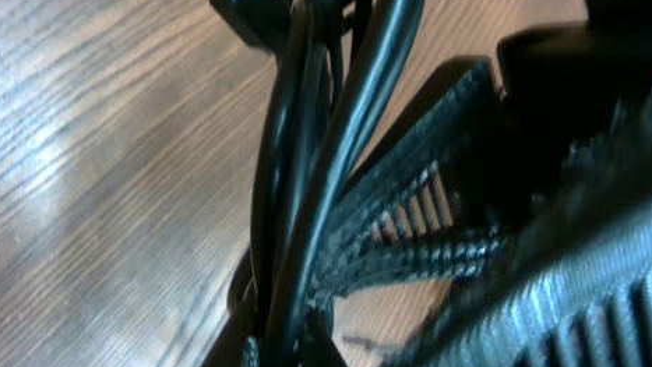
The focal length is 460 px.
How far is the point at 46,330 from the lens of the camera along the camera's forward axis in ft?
0.751

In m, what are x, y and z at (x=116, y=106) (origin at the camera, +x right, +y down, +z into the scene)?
(-0.122, -0.045, 0.253)

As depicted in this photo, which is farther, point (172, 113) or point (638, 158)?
point (172, 113)

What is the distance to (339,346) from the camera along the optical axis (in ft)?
1.177

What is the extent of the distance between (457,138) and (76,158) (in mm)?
206

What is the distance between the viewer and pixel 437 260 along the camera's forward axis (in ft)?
0.441

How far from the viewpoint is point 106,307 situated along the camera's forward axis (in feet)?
0.816

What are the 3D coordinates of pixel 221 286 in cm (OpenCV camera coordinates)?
(-6.9, 6.8, 29.5)

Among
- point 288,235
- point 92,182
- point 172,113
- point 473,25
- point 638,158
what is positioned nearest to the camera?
point 638,158

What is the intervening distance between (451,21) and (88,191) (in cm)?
37.5

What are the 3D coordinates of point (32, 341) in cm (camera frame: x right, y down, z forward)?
(-15.3, 8.3, 22.5)

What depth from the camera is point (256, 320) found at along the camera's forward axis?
0.085 m

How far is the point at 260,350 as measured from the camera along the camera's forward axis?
0.269 ft

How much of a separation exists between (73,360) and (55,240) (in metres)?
0.067

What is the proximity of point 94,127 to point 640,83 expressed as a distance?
0.245 meters

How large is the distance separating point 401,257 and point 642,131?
7.1 centimetres

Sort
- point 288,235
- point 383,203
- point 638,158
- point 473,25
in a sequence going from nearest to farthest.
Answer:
point 638,158, point 288,235, point 383,203, point 473,25

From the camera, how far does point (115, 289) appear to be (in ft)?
0.826

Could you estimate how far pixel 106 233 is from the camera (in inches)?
9.80

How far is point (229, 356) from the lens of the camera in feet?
0.225

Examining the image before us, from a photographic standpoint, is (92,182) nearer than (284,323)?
No

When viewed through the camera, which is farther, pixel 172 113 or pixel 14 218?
pixel 172 113

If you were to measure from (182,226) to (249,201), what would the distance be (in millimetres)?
50
